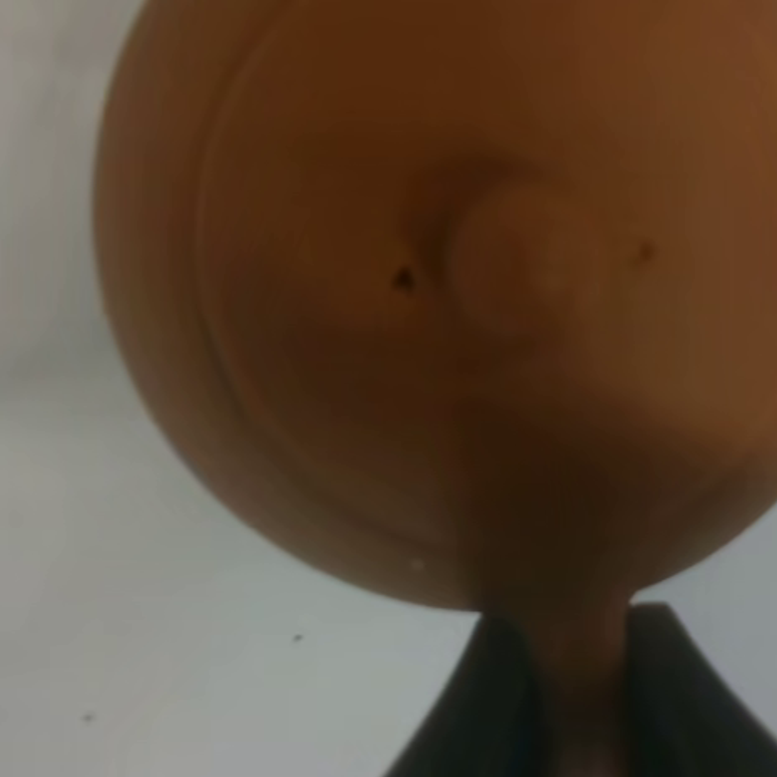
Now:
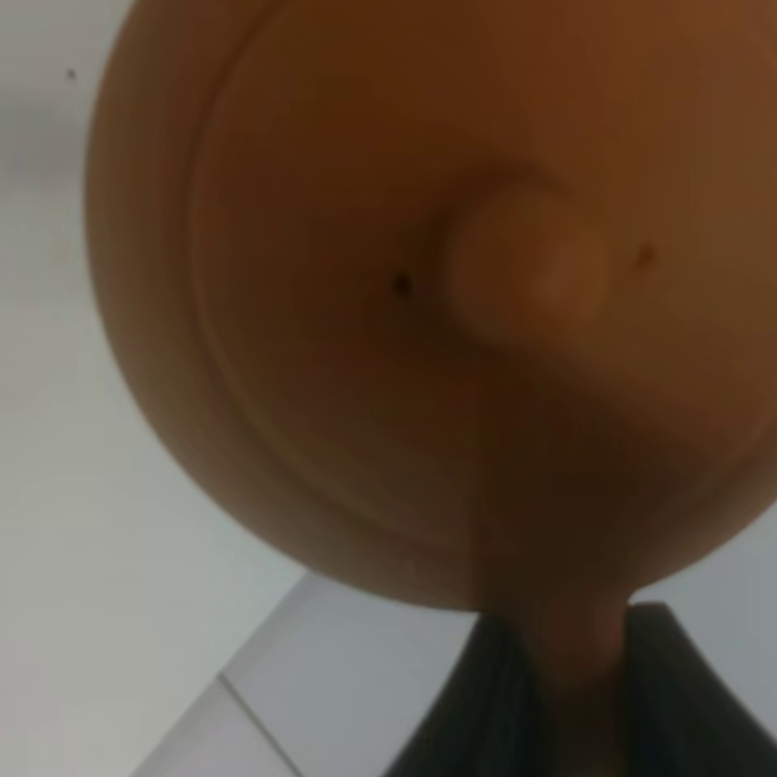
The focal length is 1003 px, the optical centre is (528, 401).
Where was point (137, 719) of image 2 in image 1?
hidden
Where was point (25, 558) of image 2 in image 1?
[351, 621]
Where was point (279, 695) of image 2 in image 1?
hidden
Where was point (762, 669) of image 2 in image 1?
out of view
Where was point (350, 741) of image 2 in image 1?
hidden
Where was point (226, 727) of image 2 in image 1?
hidden
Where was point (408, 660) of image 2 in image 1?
hidden
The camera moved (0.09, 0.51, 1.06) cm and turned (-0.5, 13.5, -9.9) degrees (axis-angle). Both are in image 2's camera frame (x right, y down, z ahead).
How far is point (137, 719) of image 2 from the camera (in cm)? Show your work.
In image 1: hidden, so can't triangulate
Depth ≈ 38.9 cm
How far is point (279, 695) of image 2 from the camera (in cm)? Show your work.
In image 1: hidden, so can't triangulate
Depth ≈ 47.0 cm
